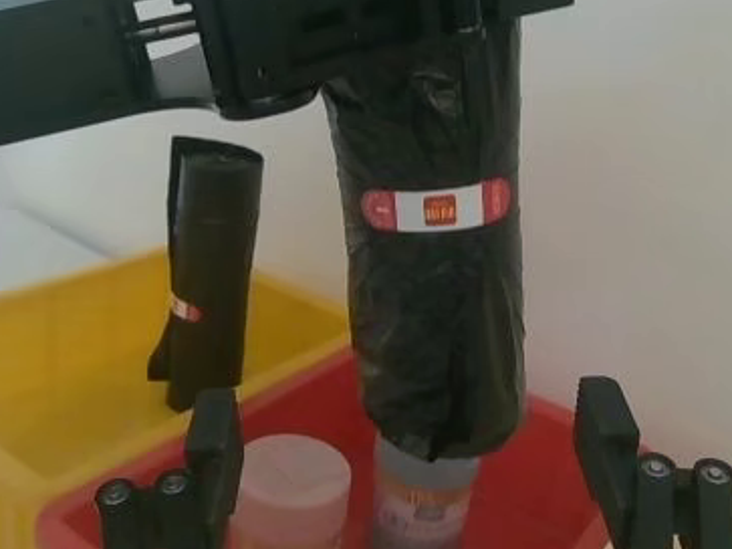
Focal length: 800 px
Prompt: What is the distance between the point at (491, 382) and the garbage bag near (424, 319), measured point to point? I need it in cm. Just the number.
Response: 2.5

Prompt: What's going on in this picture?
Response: A roll of black plastic with a red and white label is up close above a red bin holding a couple of containers, with another black roll by a yellow bin and black gripper parts around the edges.

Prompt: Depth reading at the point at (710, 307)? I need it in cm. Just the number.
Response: 39.8

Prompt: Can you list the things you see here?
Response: Black plastic rolls, red and yellow bins, two containers, black gripper parts

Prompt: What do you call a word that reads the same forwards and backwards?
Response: It's called a palindrome.

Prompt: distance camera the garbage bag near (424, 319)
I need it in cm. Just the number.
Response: 19.5

